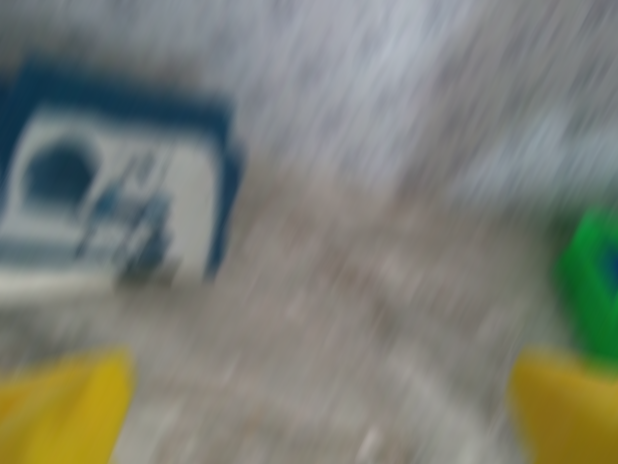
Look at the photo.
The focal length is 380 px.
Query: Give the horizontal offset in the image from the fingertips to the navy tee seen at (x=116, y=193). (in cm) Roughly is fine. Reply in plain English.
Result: It comes to 19 centimeters to the left.
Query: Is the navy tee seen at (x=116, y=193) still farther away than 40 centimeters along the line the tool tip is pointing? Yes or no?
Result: No
